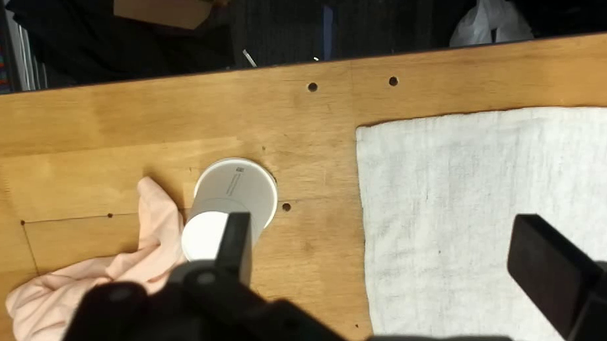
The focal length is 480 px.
Question: Looking at this photo, what's the depth of the spot at pixel (340, 185)?
Answer: 52.5 cm.

Question: Out of the spot at pixel (117, 0) and the spot at pixel (287, 235), which is closer in?
Answer: The spot at pixel (287, 235).

Question: Let me know how far beyond the spot at pixel (445, 117) the spot at pixel (46, 22) sits along the viewing direction.
Answer: 75.8 cm.

Question: distance the spot at pixel (10, 133) and the spot at pixel (567, 116)
Answer: 58.3 cm.

